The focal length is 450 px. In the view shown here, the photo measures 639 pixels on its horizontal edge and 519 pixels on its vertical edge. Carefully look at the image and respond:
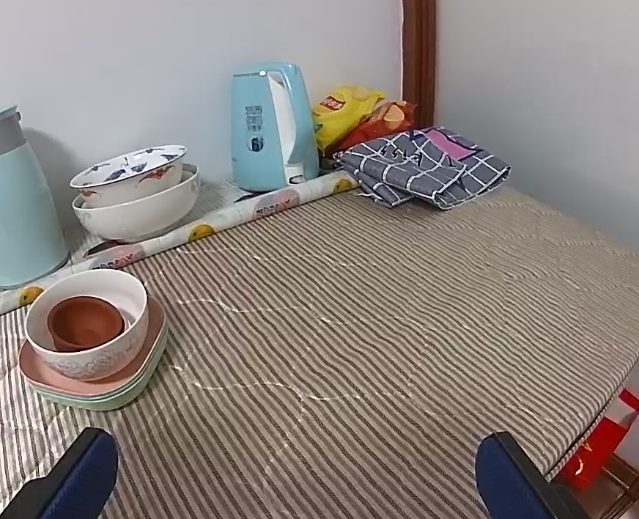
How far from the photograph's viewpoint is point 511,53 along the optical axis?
30.99 inches

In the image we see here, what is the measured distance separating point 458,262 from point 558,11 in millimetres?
549

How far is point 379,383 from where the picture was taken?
0.394m

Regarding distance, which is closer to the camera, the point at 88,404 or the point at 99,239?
the point at 88,404

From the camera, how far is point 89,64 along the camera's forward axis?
1.924 ft

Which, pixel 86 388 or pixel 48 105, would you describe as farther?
pixel 48 105

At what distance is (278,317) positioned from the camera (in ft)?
1.552

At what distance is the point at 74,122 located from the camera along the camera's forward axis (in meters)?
0.610

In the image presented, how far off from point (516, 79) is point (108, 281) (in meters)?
0.824

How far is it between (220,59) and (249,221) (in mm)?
311

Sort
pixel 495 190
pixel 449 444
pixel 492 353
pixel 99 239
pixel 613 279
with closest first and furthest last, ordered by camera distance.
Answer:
pixel 449 444
pixel 492 353
pixel 613 279
pixel 99 239
pixel 495 190

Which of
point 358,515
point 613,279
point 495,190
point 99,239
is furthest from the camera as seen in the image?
point 495,190

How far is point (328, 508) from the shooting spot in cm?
29.1

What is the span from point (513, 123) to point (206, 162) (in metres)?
0.619

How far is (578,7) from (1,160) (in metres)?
0.940

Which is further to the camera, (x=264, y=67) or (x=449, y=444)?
(x=264, y=67)

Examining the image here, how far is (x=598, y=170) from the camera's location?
0.722 metres

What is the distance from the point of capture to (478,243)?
1.983ft

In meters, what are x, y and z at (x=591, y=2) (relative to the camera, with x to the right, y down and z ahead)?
(0.483, -0.470, 0.600)

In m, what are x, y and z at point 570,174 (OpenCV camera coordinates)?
(0.492, -0.178, 0.779)

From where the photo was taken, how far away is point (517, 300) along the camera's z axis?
1.618 feet

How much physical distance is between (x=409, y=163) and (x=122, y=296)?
0.505 metres

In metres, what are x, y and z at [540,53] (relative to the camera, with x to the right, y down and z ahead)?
(0.426, -0.407, 0.733)
